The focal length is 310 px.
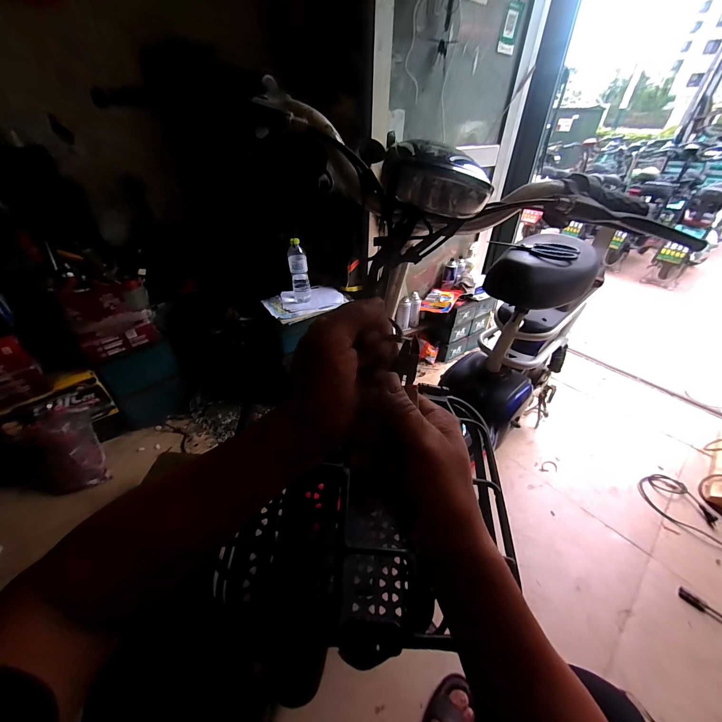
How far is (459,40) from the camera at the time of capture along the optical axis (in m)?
1.008

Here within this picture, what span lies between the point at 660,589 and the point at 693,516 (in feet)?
1.069

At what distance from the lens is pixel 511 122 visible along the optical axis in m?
1.327

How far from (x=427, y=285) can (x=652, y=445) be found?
111.4 cm

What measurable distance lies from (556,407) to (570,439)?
5.78 inches

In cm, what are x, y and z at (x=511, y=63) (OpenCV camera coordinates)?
(56.6, -111.8, 117.9)

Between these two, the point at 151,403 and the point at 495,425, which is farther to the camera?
the point at 151,403

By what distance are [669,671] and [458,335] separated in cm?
120.5

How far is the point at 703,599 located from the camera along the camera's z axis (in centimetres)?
84.8

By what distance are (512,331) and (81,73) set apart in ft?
5.511

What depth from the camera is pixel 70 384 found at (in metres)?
0.979

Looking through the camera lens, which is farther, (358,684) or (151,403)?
(151,403)

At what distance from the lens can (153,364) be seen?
1186 millimetres

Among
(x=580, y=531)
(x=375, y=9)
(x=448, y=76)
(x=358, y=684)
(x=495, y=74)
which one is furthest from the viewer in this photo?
(x=495, y=74)

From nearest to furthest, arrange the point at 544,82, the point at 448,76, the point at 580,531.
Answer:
the point at 580,531, the point at 448,76, the point at 544,82

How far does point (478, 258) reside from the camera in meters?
1.571

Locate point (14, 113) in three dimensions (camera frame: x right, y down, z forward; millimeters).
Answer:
(-1129, -804, 1021)

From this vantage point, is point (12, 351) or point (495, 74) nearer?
point (12, 351)

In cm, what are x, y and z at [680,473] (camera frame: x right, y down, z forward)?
(115.0, 40.3, 112.8)

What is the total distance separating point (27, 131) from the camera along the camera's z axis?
1.058 m

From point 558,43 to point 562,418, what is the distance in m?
1.500

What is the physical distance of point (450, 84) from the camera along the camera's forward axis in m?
1.077

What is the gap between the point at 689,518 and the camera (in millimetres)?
1003
